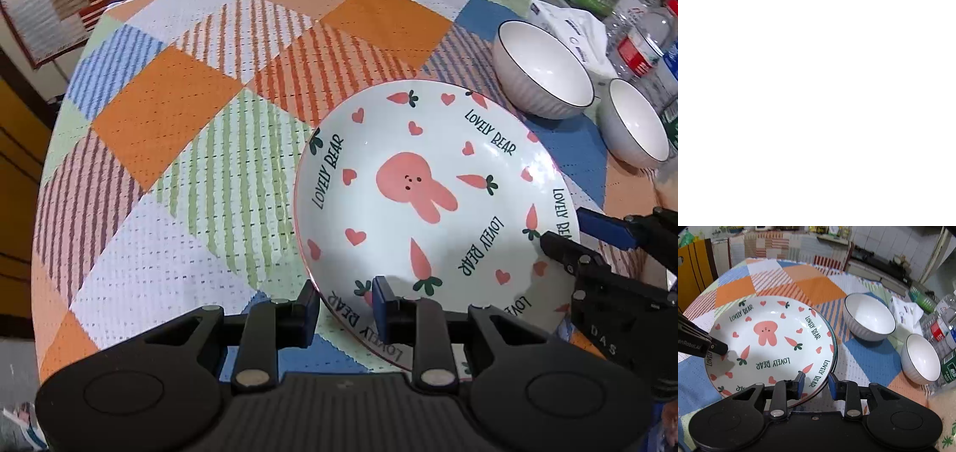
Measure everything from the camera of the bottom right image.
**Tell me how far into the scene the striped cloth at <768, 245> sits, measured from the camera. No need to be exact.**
Roughly 897 mm

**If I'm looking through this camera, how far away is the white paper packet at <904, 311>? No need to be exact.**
Roughly 274 mm

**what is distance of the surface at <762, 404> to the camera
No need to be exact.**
Roughly 76 mm

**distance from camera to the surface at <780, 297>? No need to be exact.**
Roughly 228 mm

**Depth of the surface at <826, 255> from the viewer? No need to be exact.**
Roughly 942 mm

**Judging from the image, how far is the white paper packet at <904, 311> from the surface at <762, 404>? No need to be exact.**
Roughly 358 mm

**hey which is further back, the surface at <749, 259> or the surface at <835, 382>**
The surface at <749, 259>

